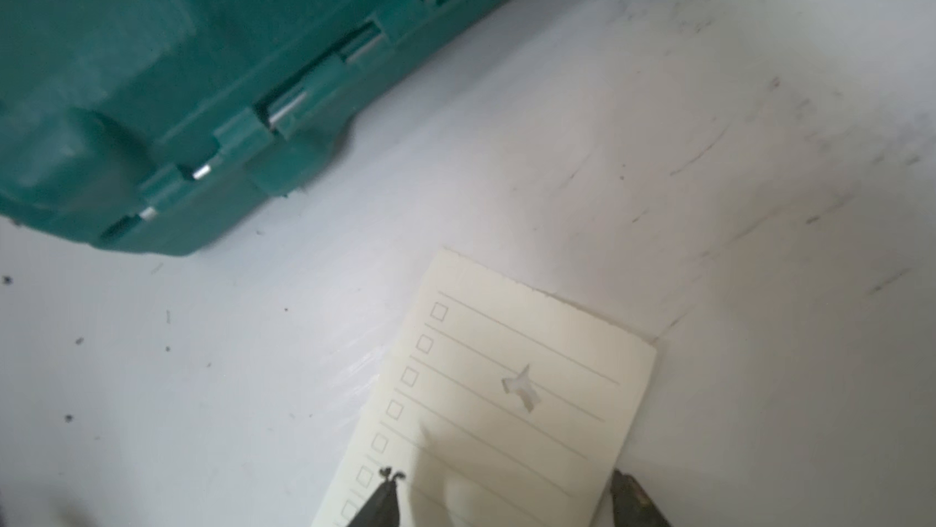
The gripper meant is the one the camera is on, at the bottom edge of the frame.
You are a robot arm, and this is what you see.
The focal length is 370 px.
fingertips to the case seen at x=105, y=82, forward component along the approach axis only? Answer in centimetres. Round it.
Roughly 3 cm ahead of the tips.
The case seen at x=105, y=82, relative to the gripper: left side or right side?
Looks like left.
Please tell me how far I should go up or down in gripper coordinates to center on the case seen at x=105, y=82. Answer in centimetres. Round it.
Go 9 cm up.
